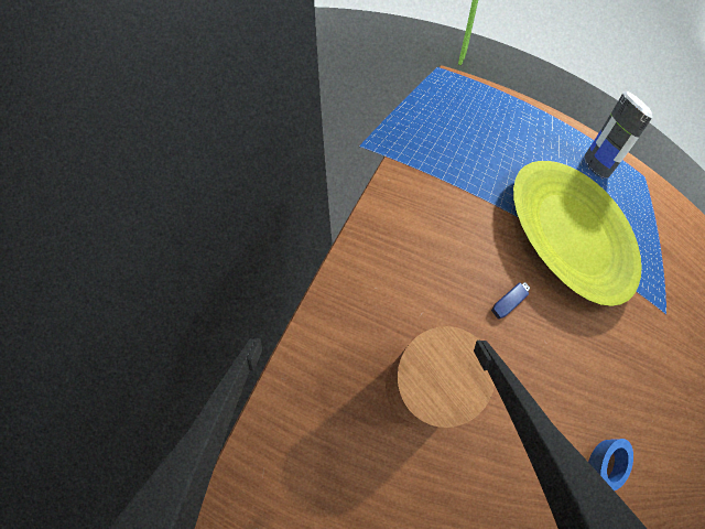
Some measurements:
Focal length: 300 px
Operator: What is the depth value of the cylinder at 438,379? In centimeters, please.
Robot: The camera is 15.2 cm from the cylinder at 438,379.
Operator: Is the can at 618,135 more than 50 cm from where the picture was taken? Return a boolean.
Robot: False
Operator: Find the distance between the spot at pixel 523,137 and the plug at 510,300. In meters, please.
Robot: ~0.271 m
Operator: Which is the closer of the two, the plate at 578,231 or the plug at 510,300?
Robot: That's the plug.
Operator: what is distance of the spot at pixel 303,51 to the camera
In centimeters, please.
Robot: Approximately 49.1 cm.
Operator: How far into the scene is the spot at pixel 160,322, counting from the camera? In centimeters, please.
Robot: Estimated at 42.5 cm.
